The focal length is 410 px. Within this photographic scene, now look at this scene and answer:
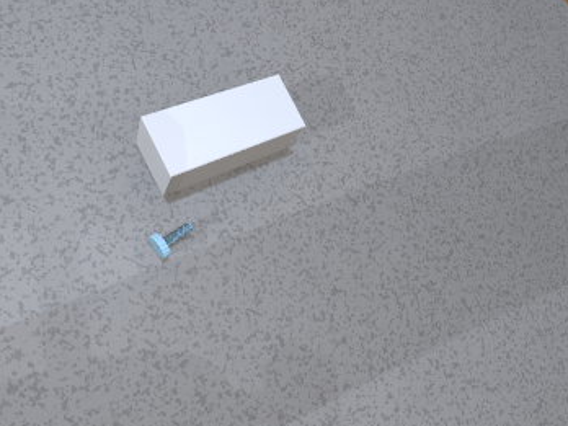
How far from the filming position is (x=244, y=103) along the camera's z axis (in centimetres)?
23.8

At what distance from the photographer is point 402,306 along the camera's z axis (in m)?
0.28

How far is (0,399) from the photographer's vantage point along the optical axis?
16.8 centimetres

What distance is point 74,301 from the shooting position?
0.639 feet

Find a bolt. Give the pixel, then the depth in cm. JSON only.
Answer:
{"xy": [168, 239], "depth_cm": 21.6}

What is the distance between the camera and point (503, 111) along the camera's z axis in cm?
38.1

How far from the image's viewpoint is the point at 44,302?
7.43 inches

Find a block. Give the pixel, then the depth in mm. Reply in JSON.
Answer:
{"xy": [217, 133], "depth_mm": 225}

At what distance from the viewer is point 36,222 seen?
19.9cm
